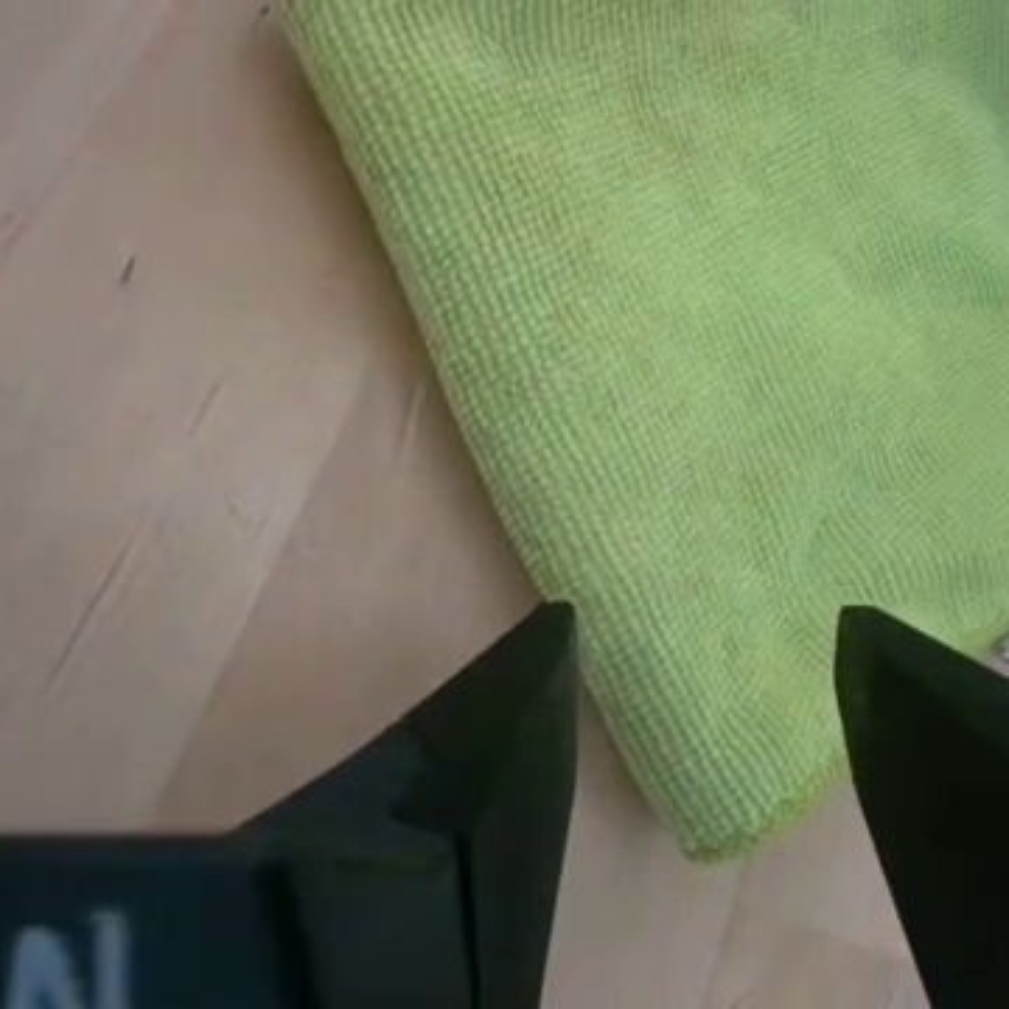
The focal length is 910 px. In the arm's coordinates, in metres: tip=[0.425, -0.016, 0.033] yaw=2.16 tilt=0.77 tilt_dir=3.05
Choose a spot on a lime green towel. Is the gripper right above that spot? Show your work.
Lime green towel: pixel (746, 276)
Where the gripper would land: (572, 671)
Error right in the picture ~ 0.031 m
Error up in the picture ~ 0.067 m
Picture right, in the arm's axes = (cos(yaw), sin(yaw)) = (cos(2.16), sin(2.16)) = (-0.556, 0.831)
Picture up, in the arm's axes = (-sin(yaw), cos(yaw)) = (-0.831, -0.556)
Move = error right * picture right + error up * picture up = 0.031 * (-0.556, 0.831) + 0.067 * (-0.831, -0.556) = (-0.073, -0.011) m
New position = tip + move = (0.425, -0.016) + (-0.073, -0.011) = (0.352, -0.027) m
Length of the move = sqrt((-0.073)**2 + (-0.011)**2) = 0.074 m
Lined up (within 0.02 m)? 0.074 >= 0.02, so no
